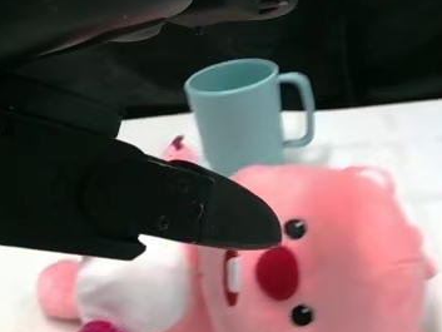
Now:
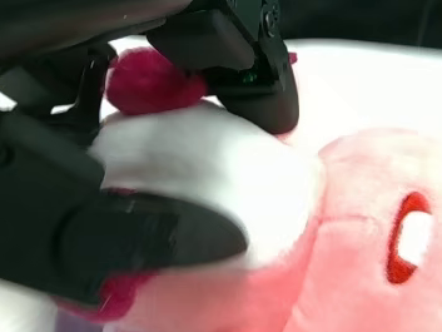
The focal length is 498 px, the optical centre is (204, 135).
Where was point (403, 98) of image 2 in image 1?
out of view
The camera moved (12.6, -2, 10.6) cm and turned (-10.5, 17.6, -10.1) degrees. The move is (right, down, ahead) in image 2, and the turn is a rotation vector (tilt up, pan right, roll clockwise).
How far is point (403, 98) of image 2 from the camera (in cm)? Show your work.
Same point in image 1: out of view, so can't triangulate
Depth ≈ 43.5 cm
